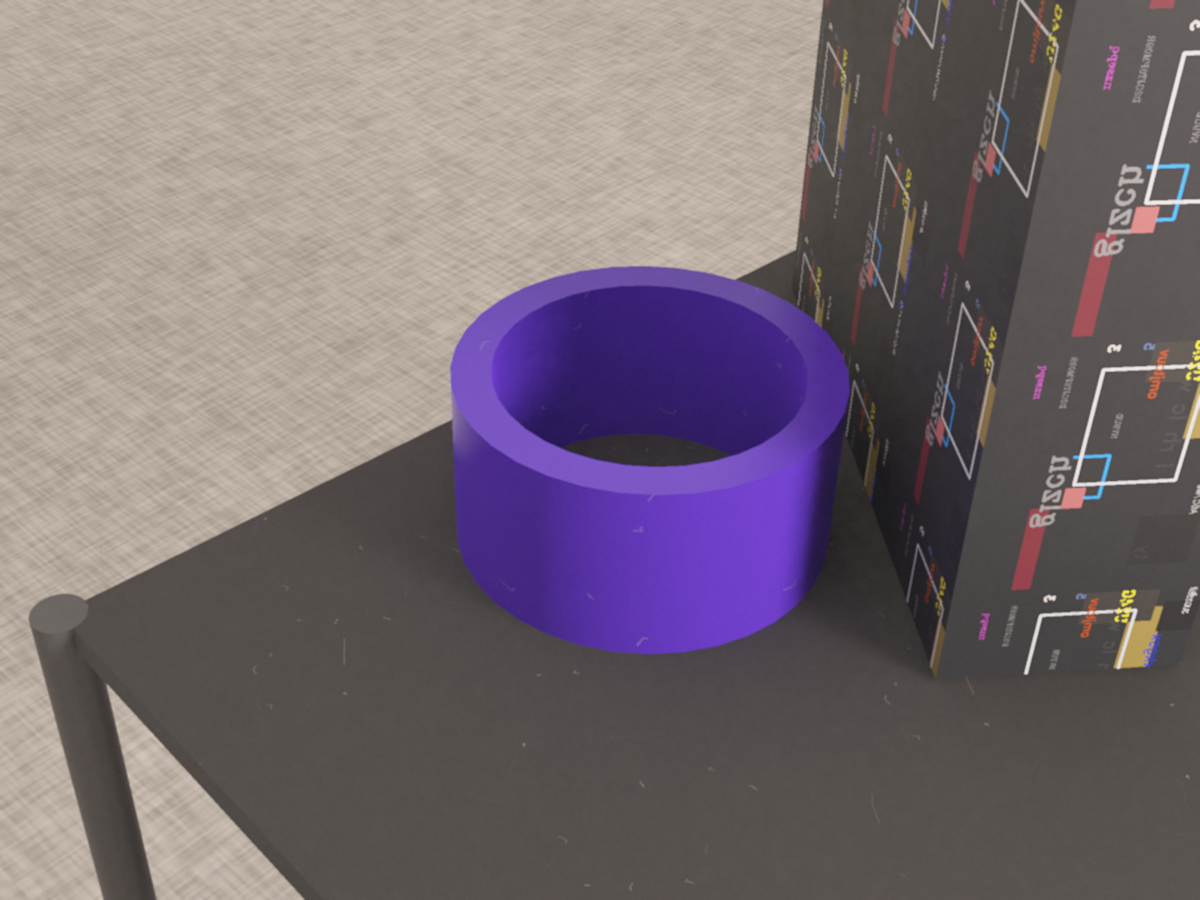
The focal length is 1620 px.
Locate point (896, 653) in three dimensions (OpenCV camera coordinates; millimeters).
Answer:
(70, 48, 382)

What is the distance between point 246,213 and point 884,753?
2.966 feet

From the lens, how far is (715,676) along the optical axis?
374 mm

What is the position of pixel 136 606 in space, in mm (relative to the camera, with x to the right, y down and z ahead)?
(-111, 38, 389)

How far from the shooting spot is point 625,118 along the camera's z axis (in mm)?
1304

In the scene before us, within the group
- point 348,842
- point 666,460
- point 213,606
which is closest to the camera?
point 348,842

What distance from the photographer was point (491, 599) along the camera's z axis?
39.4 cm

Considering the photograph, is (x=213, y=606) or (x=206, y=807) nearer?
(x=213, y=606)

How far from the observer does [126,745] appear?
76.6 centimetres

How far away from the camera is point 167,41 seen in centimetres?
140.3

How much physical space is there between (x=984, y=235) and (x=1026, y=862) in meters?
0.129

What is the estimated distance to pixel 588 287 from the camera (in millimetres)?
417

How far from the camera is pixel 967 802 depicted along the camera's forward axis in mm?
346

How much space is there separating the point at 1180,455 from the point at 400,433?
670mm

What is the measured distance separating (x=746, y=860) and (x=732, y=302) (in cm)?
14.6

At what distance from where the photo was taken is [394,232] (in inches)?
45.36

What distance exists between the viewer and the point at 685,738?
0.359 metres

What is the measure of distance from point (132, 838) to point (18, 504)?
51.9 centimetres

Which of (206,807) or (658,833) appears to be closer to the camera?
(658,833)

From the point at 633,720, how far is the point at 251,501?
1.922 ft

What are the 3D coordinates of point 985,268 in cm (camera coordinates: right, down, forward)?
(7.8, -3.7, 32.7)

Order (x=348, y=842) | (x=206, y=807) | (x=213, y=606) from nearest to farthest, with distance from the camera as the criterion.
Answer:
(x=348, y=842), (x=213, y=606), (x=206, y=807)

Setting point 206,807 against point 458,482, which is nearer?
point 458,482
